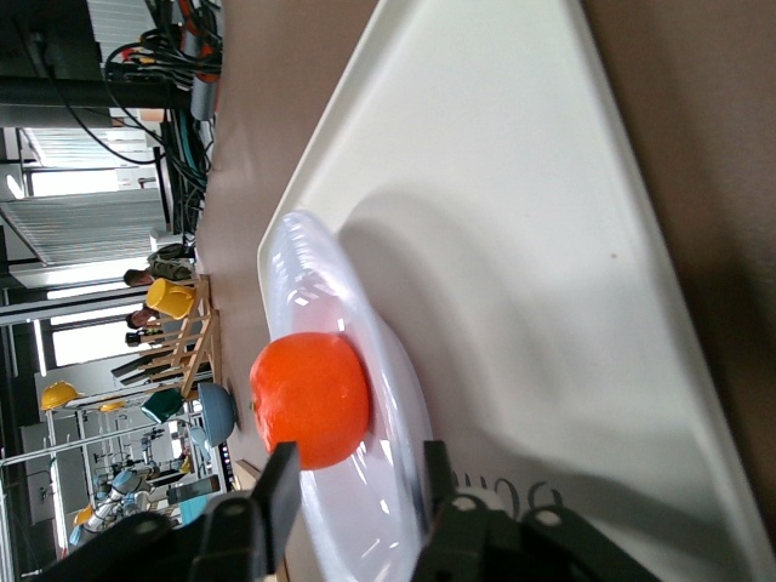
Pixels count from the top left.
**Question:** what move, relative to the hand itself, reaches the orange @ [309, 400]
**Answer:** left 27 millimetres, then up 2 millimetres, then forward 59 millimetres

